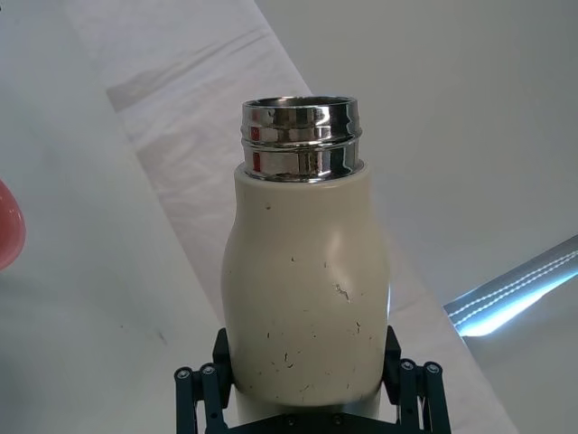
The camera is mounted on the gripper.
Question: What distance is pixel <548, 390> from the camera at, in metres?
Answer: Roughly 0.750m.

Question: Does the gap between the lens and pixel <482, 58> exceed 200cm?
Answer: No.

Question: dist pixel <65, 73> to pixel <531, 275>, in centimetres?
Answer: Roughly 91.5cm.

